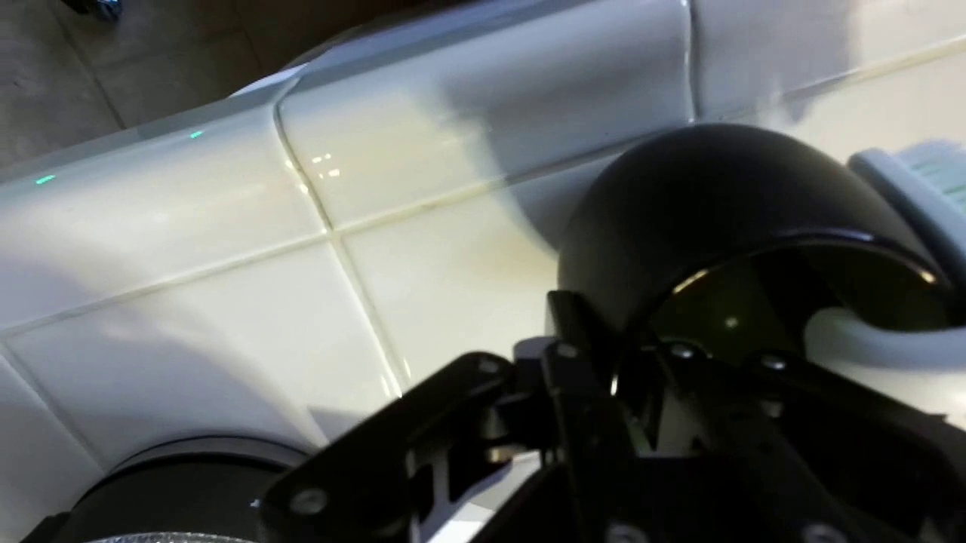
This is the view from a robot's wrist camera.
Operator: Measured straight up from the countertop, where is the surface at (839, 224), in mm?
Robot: 99
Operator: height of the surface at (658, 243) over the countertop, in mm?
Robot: 88
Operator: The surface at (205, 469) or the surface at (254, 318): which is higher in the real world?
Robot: surface at (205, 469)
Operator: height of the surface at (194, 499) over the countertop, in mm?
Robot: 45
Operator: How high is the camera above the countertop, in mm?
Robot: 212
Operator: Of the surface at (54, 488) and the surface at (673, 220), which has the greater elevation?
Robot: surface at (673, 220)
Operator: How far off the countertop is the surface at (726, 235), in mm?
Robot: 96
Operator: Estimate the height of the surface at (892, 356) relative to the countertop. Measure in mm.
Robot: 113
